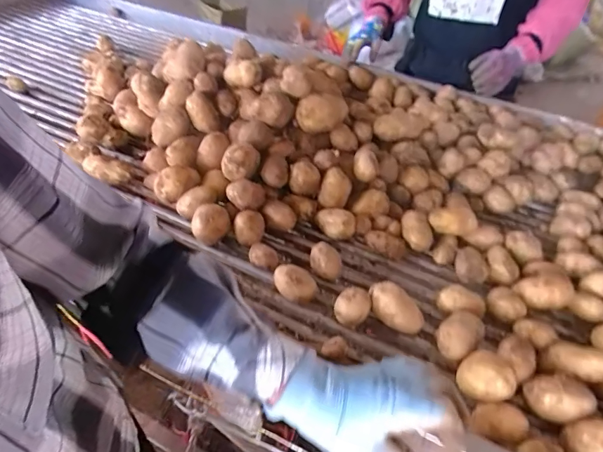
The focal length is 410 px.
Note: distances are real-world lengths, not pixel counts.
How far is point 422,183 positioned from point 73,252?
66.5cm

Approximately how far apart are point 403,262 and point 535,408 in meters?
0.287

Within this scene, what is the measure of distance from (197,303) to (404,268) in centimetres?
43.1

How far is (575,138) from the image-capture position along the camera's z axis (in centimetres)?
97.9

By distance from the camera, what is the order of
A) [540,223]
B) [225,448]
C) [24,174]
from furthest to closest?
[225,448], [540,223], [24,174]

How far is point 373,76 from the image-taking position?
1.212 meters

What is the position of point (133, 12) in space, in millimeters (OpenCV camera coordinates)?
(-582, -738, 1418)

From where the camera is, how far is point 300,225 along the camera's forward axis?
0.743m

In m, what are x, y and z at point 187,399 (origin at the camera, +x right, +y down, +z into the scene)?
(-0.192, 0.291, 0.688)

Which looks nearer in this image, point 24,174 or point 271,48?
point 24,174

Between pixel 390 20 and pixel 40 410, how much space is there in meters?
1.250

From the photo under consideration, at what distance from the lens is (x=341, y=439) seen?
0.325 metres

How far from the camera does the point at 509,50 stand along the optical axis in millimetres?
1002

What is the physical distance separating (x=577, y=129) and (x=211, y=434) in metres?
1.262

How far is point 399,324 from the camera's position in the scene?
0.559 meters

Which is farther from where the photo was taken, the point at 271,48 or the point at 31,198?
the point at 271,48

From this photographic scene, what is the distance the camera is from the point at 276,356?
1.110ft

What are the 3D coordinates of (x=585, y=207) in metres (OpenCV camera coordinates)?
(0.532, -0.035, 0.767)

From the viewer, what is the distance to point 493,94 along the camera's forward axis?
3.588 feet

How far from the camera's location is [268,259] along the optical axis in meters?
0.625

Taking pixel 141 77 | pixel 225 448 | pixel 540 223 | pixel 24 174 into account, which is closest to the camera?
pixel 24 174

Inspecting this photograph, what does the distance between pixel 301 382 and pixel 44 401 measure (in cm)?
18.2

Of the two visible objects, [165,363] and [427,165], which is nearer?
[165,363]
